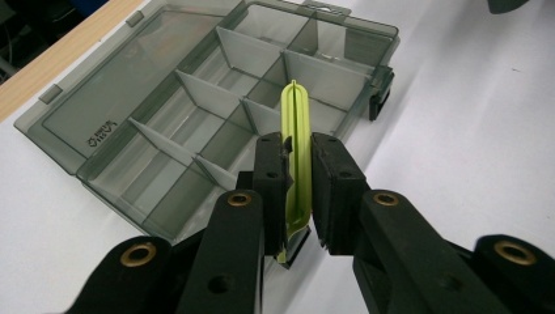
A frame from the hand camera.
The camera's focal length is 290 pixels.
Which sits in front relative to the camera, the thin yellow-green plastic clip at (x=296, y=140) or the open grey compartment box at (x=162, y=140)? Reply in plain English.
The thin yellow-green plastic clip is closer to the camera.

hey which is further back, the surface at (x=250, y=131) or the surface at (x=195, y=190)
Reply in plain English.
The surface at (x=250, y=131), by depth.

How far back from the lens is the surface at (x=136, y=121)? Reply in plain English.
Looks like 0.199 m.

At what distance from the camera does the surface at (x=326, y=130) appear? Reply in plain English.
That's 0.211 m.

